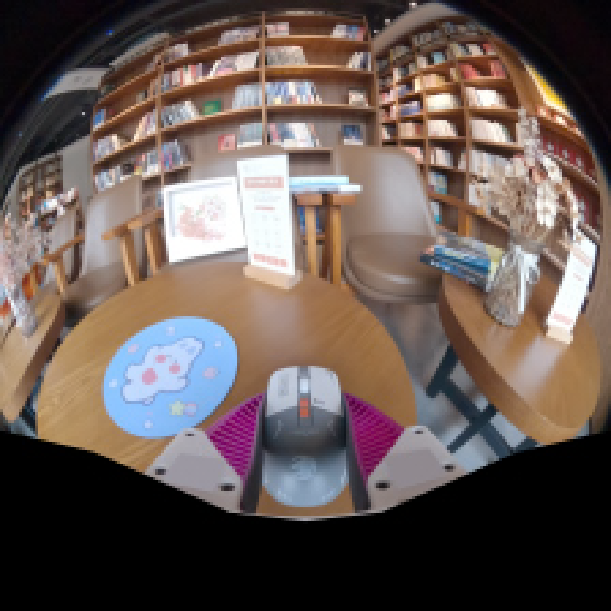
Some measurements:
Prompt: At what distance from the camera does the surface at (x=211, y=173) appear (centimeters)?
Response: Maybe 86 cm.

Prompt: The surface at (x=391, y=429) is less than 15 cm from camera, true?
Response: Yes.

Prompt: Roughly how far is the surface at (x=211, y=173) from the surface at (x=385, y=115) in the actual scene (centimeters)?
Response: Somewhere around 386 cm.

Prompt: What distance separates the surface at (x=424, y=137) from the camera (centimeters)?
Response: The camera is 213 cm from the surface at (x=424, y=137).

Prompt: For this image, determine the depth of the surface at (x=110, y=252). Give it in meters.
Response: It's roughly 0.86 m from the lens.

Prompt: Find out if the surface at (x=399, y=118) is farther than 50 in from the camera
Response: Yes.

